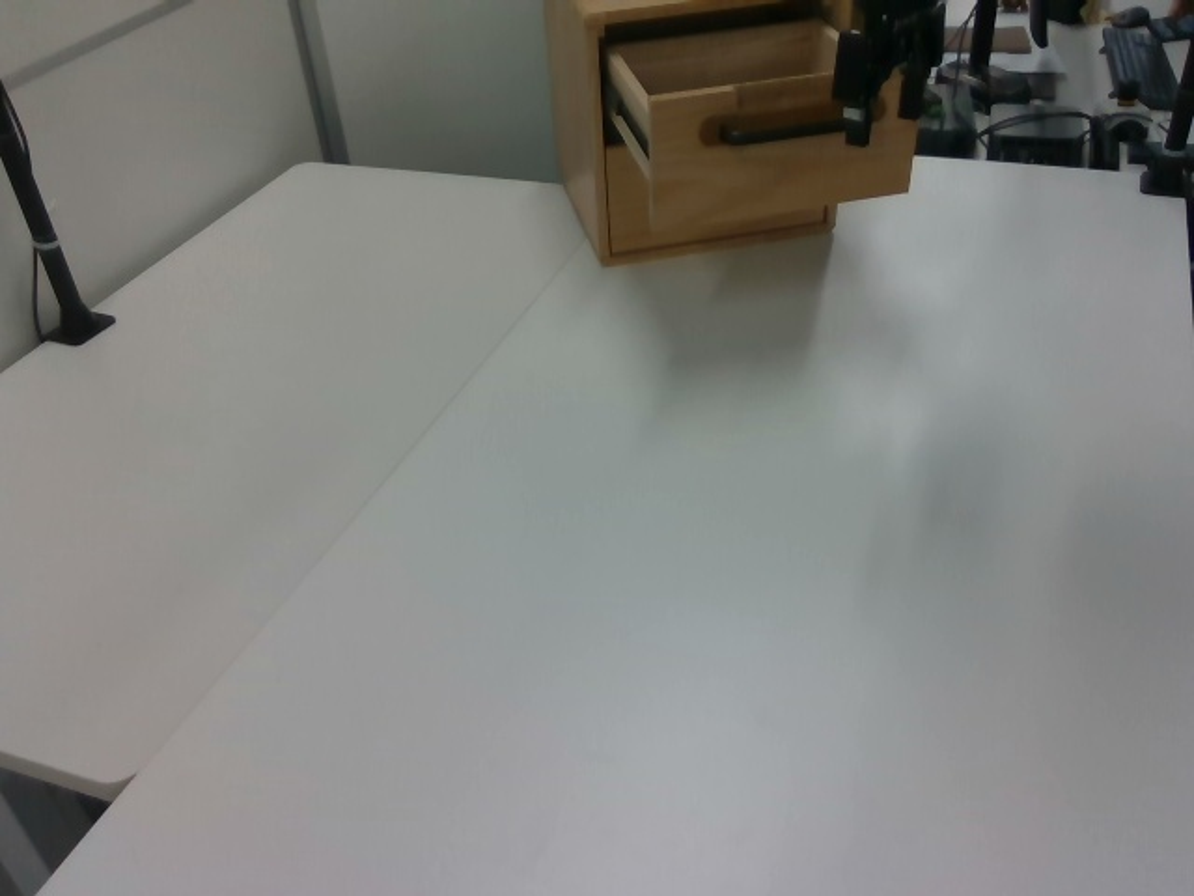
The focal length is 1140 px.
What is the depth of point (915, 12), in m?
0.99
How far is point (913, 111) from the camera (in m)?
1.10
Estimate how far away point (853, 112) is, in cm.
103.5
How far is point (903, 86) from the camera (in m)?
1.10
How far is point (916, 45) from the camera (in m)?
1.04
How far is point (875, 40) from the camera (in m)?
1.00
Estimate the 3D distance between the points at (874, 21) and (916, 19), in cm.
6.0
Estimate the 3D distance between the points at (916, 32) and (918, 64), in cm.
4.3
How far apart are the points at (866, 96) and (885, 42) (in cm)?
4.8
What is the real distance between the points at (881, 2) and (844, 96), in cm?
8.2
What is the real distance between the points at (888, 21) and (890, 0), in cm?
2.1
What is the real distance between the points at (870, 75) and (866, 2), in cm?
6.1
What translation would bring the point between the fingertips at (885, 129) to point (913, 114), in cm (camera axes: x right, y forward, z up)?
3.2, 2.0, 2.0
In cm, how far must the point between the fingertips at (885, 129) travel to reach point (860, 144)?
5.0
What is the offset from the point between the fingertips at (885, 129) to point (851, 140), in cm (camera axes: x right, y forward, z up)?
-3.8, -2.7, -1.8
